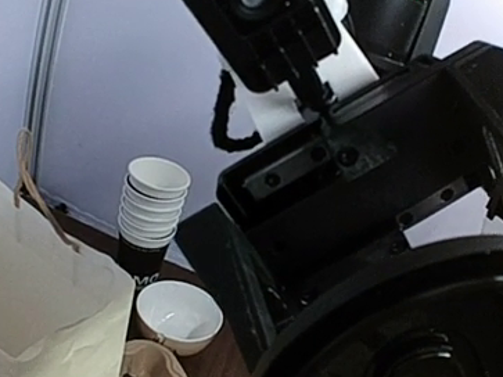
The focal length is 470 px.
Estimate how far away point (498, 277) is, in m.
0.073
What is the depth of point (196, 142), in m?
0.775
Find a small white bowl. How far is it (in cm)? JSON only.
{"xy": [180, 316], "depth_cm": 63.2}
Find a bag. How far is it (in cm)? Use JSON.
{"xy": [7, 311], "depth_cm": 39.8}
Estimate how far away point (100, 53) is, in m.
0.760
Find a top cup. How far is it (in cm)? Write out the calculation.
Position in the image: (161, 179)
Opposite edges: (128, 170), (187, 185)
Size in pixels = √((187 − 128)² + (185 − 170)²) = 61 px
Real size ≈ 8.4 cm
Distance from the camera = focal length × real size ÷ size in pixels = 470 × 8.4 ÷ 61 = 64.7 cm
